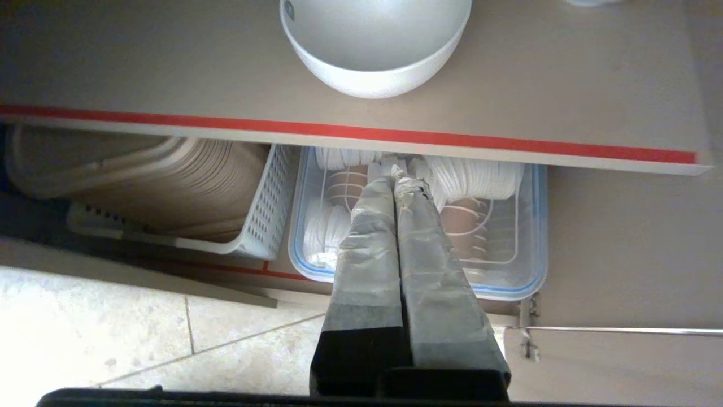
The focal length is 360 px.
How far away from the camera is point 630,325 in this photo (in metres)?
0.285

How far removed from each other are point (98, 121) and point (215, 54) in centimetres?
10.6

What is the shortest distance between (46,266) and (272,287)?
0.472m

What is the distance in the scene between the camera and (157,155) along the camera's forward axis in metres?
0.377

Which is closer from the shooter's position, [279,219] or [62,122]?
[62,122]

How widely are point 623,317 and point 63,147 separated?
0.561 m

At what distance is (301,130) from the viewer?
0.882ft

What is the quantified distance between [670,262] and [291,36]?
290 millimetres

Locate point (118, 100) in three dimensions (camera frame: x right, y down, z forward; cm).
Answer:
(-19.4, -8.3, 28.8)

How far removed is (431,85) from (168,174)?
0.296 metres

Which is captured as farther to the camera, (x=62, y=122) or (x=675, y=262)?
(x=62, y=122)

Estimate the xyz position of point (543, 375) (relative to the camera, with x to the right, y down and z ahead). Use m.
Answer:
(0.226, 0.213, 0.457)

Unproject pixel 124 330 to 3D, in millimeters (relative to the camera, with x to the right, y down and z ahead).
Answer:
(-481, 251, 732)

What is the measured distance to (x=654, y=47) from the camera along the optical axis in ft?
0.866

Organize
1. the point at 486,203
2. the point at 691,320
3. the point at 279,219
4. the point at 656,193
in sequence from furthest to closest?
the point at 279,219 > the point at 486,203 > the point at 656,193 > the point at 691,320

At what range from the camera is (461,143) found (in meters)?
0.255

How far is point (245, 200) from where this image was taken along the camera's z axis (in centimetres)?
52.6

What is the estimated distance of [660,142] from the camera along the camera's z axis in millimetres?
244

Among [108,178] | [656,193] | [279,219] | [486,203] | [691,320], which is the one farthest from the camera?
[279,219]

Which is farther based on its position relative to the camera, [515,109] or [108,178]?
[108,178]

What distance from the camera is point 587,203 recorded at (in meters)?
0.366

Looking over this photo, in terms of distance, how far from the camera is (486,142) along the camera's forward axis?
0.255 m

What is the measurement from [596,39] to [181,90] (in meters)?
0.323
